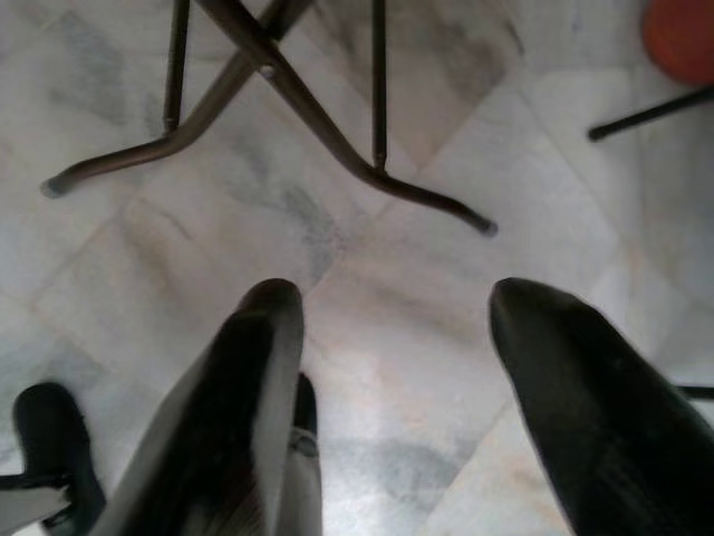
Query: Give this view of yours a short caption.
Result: Gripper above a marble floor near furniture legs
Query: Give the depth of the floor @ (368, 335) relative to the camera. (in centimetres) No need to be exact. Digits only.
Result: 65
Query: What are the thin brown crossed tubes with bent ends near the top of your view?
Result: metal legs of a piece of furniture
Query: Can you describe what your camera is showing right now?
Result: Two dark gripper fingers point over a pale marble-tiled floor, with crossed metal furniture legs ahead, a dark shoe at the lower left and part of a rounded reddish-orange object at the upper right.
